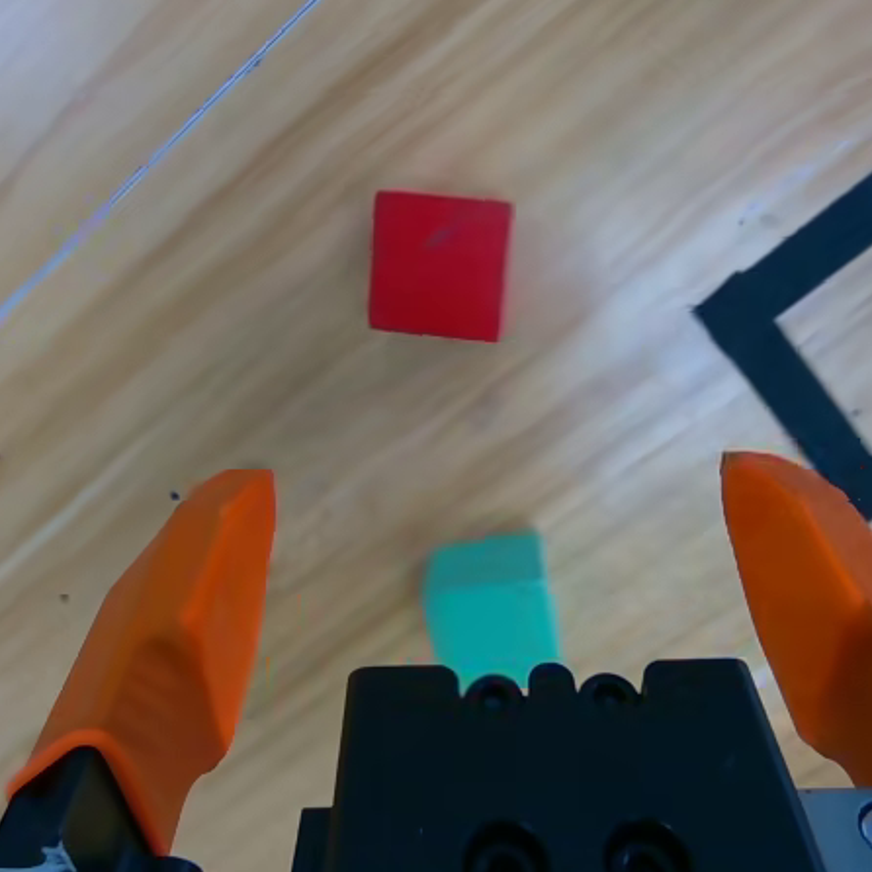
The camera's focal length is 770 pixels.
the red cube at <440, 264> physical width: 4 cm
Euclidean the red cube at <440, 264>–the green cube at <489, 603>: 11 cm
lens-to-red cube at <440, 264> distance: 22 cm
